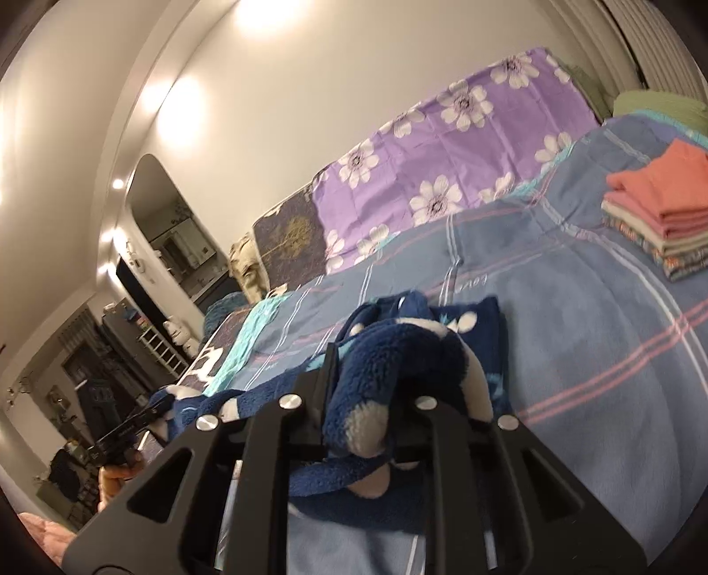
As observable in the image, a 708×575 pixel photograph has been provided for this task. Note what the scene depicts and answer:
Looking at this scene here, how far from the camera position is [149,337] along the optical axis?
136.71 inches

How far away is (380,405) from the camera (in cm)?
7.5

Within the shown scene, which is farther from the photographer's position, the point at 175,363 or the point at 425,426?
the point at 175,363

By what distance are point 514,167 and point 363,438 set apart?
1123 mm

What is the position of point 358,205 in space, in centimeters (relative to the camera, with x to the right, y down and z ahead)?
(2.2, -35.8, 126.8)

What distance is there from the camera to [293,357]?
2.284ft

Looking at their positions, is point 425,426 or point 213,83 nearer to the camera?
point 425,426

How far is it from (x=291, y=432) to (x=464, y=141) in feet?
3.897

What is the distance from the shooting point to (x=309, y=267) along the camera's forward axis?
145.3 centimetres

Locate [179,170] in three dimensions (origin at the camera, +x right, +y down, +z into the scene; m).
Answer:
(-1.473, -0.929, 1.806)

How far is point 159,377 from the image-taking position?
11.543 feet

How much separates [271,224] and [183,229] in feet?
9.764

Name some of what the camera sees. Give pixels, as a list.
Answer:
- garment (443, 327)

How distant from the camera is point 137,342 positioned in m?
3.446

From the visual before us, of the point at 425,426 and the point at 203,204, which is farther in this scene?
the point at 203,204

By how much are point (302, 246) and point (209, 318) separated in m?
0.705

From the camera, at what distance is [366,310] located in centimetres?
55.0

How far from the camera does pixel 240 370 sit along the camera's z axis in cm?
85.1
